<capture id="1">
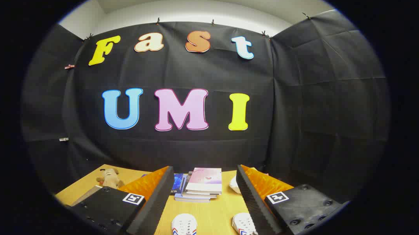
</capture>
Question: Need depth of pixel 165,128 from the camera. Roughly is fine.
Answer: 83 cm

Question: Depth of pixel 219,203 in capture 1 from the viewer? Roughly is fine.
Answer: 46 cm

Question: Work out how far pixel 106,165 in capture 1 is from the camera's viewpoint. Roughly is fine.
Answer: 72 cm

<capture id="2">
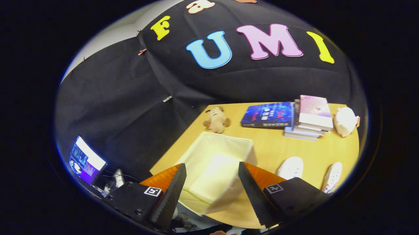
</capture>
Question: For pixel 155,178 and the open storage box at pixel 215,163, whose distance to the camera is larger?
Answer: the open storage box at pixel 215,163

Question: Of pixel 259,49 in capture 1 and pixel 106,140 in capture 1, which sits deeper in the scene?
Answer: pixel 259,49 in capture 1

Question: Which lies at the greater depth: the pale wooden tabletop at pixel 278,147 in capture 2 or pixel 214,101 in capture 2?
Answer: pixel 214,101 in capture 2

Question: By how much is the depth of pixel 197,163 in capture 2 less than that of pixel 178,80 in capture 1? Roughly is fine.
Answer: 45 cm

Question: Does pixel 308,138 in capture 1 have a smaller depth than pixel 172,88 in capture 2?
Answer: yes

